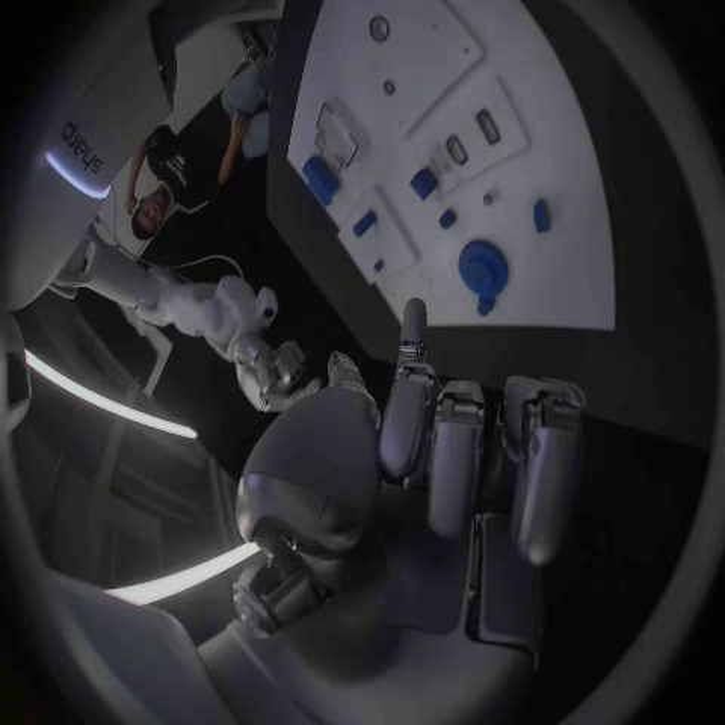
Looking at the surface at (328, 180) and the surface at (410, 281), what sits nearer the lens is the surface at (328, 180).
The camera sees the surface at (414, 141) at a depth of 164mm.
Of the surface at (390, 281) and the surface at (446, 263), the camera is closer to the surface at (446, 263).
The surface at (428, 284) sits 306mm from the camera.
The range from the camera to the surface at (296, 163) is 304mm.
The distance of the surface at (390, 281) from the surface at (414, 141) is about 219mm.
